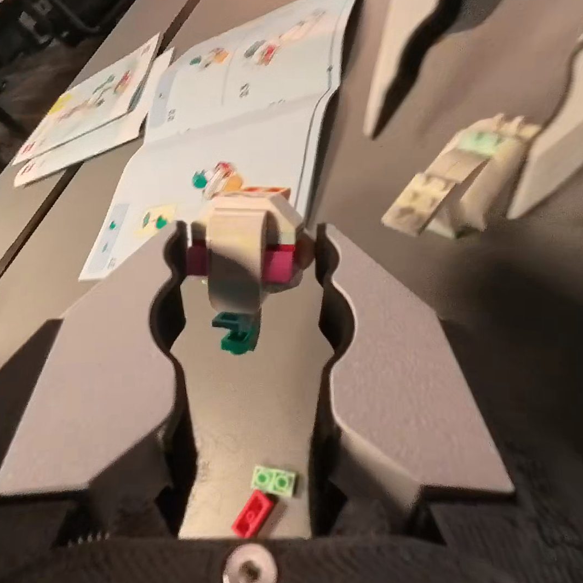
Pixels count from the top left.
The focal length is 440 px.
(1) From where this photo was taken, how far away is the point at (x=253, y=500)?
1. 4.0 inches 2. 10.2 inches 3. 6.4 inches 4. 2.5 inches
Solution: 3
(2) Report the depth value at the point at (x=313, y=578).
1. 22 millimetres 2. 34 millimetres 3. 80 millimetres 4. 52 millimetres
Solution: 4
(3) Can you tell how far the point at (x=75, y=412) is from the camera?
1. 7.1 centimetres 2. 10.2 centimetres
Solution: 1
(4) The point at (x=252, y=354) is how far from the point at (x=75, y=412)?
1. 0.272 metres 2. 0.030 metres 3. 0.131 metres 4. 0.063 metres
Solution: 3
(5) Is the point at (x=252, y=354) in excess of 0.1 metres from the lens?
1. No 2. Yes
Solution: 2
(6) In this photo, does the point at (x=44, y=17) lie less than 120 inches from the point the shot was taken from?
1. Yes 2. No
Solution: 1
